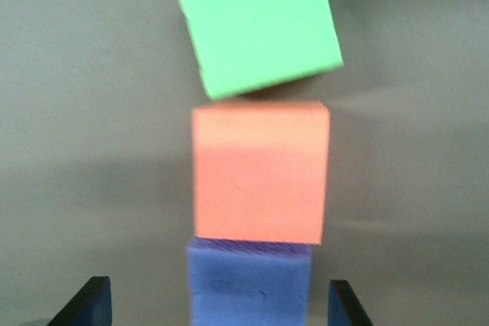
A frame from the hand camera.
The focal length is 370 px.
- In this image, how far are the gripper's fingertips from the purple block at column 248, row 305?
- 2.1 cm
